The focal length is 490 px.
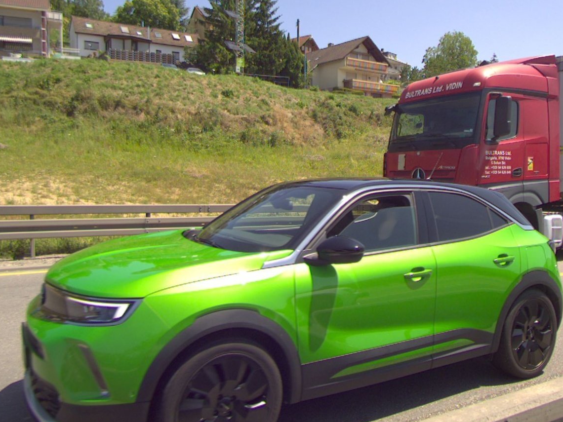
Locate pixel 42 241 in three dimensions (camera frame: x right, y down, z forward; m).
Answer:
(-4.30, 0.52, 8.97)

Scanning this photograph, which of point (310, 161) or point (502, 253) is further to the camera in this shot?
point (310, 161)

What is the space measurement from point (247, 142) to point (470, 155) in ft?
71.2

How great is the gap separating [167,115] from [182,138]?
11.2ft

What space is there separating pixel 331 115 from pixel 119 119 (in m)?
18.8

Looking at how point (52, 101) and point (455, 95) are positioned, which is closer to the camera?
point (455, 95)

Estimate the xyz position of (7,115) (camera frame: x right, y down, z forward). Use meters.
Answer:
(-16.08, -5.40, 28.93)

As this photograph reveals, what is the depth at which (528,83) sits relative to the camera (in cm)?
886

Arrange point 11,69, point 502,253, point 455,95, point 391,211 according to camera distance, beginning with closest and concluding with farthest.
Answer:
point 502,253 → point 391,211 → point 455,95 → point 11,69

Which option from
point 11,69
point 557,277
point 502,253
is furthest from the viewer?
point 11,69

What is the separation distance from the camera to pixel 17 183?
17383mm

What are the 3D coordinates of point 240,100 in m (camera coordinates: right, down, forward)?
(-3.04, -7.87, 35.58)

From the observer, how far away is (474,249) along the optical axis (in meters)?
3.50

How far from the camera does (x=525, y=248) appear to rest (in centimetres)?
375

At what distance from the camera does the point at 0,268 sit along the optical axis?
24.9 ft

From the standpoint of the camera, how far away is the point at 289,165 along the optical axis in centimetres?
2712

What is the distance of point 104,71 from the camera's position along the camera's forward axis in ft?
112

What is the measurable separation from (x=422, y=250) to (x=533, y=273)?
1.18 metres

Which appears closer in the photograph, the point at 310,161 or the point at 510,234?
the point at 510,234

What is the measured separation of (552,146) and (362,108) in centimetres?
3809

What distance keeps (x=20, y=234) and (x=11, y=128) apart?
22183 millimetres

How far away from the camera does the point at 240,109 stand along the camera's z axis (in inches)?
1354

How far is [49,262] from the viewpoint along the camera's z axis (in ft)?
26.1
